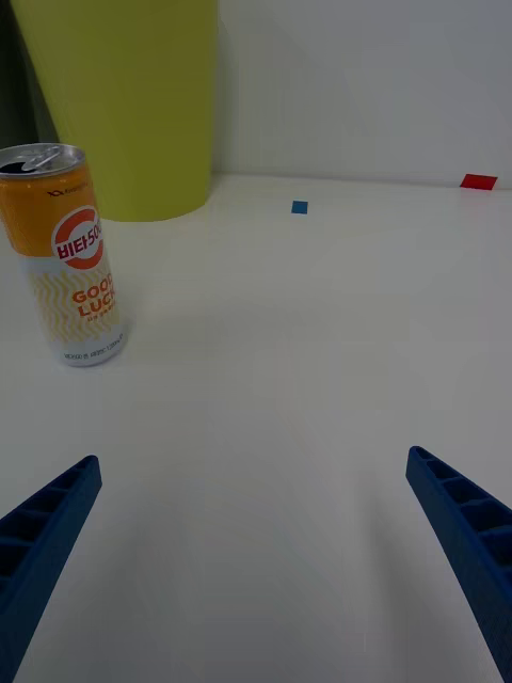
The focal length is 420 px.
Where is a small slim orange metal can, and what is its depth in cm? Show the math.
Position in the image: (74, 255)
Edges: (34, 144), (83, 365)
Size in the image = √((83 - 34)² + (365 - 144)²) = 226 px
Real size ≈ 13.6 cm
Distance = focal length × real size / size in the image = 420 × 13.6 / 226 = 25.3 cm
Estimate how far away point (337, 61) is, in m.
0.49
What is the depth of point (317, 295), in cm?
36.3
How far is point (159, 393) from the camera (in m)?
0.27
